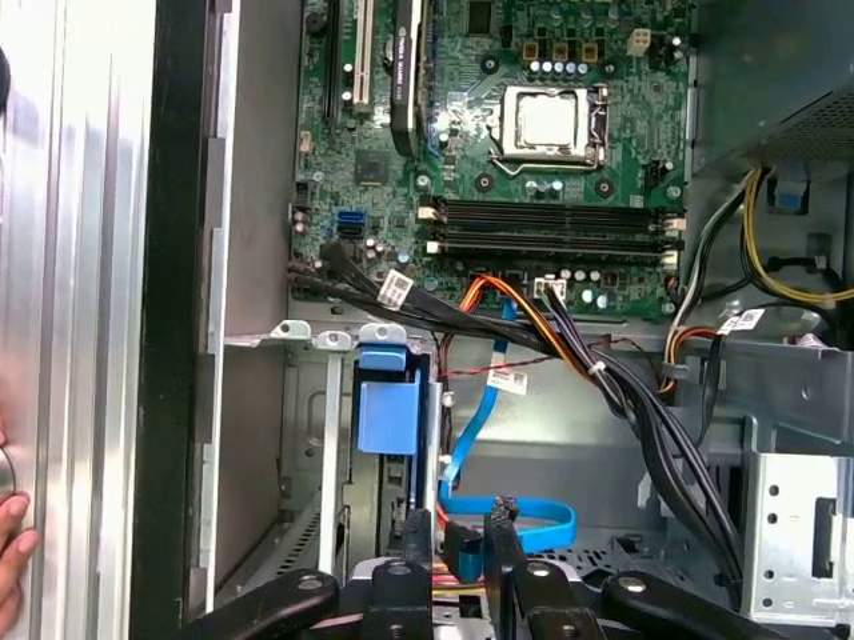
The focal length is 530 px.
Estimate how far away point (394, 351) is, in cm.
19.2
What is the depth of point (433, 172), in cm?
33.3
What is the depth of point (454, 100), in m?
0.332
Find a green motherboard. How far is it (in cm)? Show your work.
Location: (535, 172)
Edge pixels: (299, 145), (683, 160)
Span in pixels = √((683 − 299)² + (160 − 145)²) = 384 px
True span ≈ 24.1 cm
Distance from the camera = focal length × true span ÷ span in pixels = 530 × 24.1 ÷ 384 = 33.3 cm
